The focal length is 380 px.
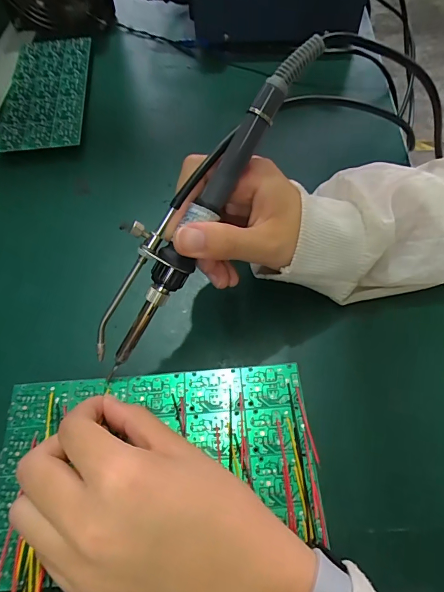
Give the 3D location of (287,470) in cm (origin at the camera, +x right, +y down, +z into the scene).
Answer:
(3.6, 9.5, 20.7)

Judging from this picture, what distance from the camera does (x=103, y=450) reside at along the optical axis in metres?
0.159

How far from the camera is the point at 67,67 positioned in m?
0.397

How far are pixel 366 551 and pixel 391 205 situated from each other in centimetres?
20.1

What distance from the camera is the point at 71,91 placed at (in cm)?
37.8

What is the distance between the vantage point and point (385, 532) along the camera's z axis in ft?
0.674

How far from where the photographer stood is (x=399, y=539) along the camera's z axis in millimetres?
203

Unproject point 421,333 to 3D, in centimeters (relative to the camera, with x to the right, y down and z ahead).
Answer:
(13.7, 2.6, 26.0)

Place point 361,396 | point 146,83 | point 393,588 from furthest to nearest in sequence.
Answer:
1. point 146,83
2. point 361,396
3. point 393,588

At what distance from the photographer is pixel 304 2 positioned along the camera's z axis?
0.385 m

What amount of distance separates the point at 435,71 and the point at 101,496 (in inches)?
69.23

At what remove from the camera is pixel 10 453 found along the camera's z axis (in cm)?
21.6

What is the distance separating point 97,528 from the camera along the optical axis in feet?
0.468

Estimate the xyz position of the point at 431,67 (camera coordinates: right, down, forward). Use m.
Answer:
(0.774, -0.846, 1.404)

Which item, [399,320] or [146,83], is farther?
[146,83]

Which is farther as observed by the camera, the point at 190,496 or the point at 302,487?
the point at 302,487

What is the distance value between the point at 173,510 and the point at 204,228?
12.8 cm

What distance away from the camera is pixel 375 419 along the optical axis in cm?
23.6

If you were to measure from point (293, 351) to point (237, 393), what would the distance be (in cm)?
5.1

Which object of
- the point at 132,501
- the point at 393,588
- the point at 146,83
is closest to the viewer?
the point at 132,501

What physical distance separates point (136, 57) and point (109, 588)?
47.9 cm

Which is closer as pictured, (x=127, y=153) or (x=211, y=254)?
(x=211, y=254)

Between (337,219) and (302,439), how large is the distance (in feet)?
0.443
